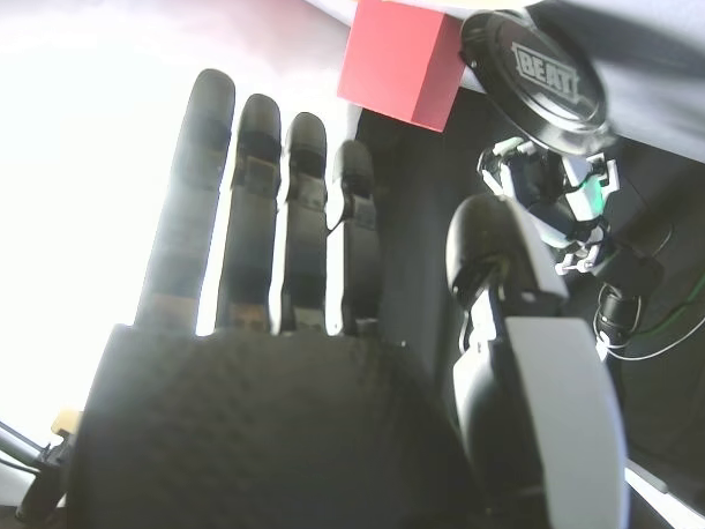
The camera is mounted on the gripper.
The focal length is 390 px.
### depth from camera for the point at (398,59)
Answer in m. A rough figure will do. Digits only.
0.41

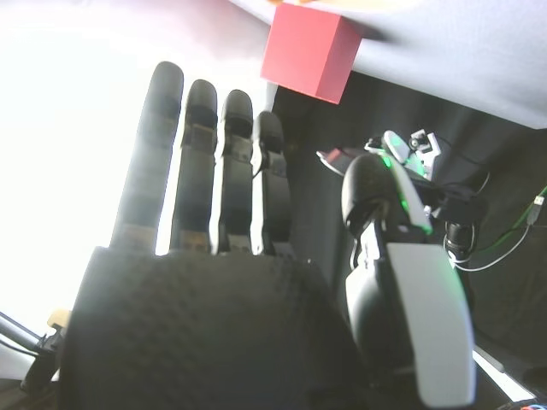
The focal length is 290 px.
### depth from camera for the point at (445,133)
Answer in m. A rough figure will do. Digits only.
0.84

